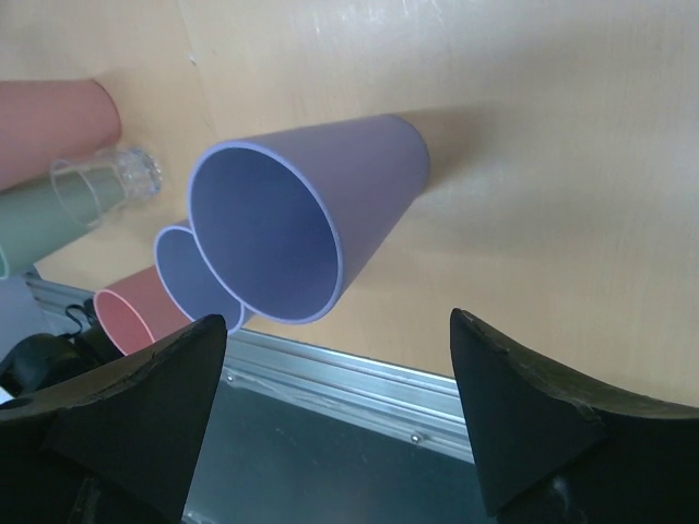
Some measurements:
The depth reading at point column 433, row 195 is 276 mm.
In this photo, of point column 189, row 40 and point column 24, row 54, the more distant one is point column 24, row 54.
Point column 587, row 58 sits 201 mm from the camera.
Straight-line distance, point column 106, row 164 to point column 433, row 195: 286 mm.
